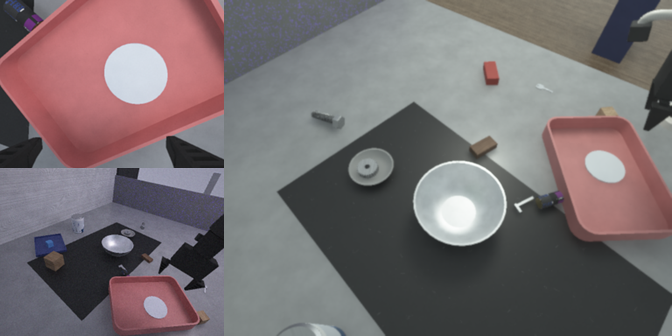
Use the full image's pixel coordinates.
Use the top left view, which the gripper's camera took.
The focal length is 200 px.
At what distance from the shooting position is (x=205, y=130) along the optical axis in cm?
27.9

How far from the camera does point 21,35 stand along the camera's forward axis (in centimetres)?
30.3

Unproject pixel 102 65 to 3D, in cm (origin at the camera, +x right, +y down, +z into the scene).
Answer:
(-1.4, -2.6, 28.1)

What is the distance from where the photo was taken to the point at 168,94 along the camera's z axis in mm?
270

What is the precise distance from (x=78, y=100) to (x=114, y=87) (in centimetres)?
6.7

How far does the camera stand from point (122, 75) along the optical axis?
274mm

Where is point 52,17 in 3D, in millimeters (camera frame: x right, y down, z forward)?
(-72, -80, 235)

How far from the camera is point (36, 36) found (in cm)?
26.3

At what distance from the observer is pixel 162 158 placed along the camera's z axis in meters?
0.316

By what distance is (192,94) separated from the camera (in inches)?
10.27

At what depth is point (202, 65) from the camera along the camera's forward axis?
244 mm
